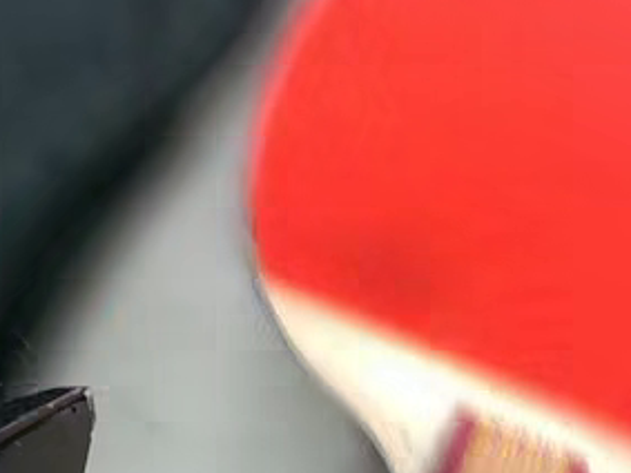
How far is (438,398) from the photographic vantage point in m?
0.176

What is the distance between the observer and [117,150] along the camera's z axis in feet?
0.630

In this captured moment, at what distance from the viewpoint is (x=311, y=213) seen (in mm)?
187

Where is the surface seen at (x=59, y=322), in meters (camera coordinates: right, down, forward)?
(-0.054, 0.018, 0.182)

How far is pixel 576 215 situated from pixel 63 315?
0.112 m

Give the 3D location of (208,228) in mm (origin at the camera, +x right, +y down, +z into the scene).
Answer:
(-24, -2, 196)

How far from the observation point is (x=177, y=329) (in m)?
0.186

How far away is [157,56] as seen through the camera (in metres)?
0.202

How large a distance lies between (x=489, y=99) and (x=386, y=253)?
4.5cm

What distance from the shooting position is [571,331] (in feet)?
0.607

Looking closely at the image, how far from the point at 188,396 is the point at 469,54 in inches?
3.91

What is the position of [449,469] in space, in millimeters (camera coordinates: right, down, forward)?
(25, 45, 166)

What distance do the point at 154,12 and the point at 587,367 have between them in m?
0.124

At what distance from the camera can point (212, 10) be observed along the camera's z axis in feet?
0.684

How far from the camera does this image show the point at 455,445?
17.0cm

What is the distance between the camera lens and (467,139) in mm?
198

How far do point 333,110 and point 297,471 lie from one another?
7.8 cm

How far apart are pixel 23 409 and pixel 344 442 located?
0.104 m
